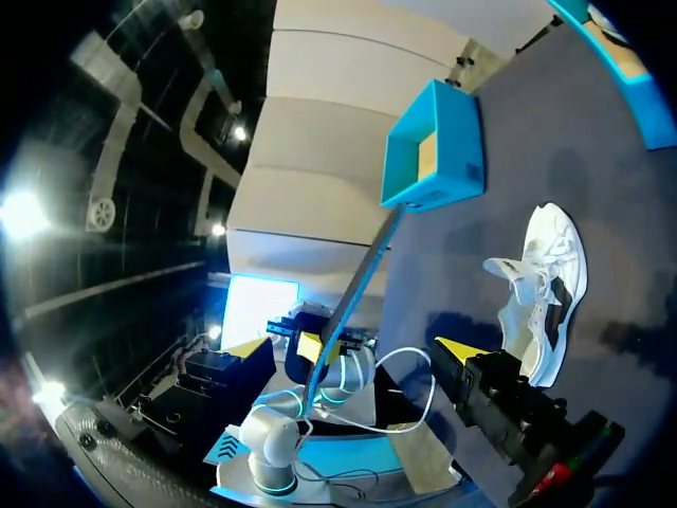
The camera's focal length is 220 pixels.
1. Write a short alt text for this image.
Wide-angle wrist view of a robot gripper near a white shoe and a blue box on a grey surface.
2. What's the 3D distance the shoe near (534, 287) to point (436, 255)?
Somewhere around 44.1 cm.
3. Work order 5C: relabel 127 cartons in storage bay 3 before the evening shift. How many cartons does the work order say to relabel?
The work order says to relabel 127 cartons.
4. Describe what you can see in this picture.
A white shoe with a black patch lies on a grey surface near an open blue box, with black gripper jaws in the foreground, another robot arm beyond them, and a dark ceiling with bright lights and ducts.
5. Let me know the depth of the shoe near (534, 287).
About 19.6 cm from the camera.
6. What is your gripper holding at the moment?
Your question has a simple answer: nothing appears to be held between my jaws.
7. How far from point (412, 253) is point (327, 214)?
124.2 cm
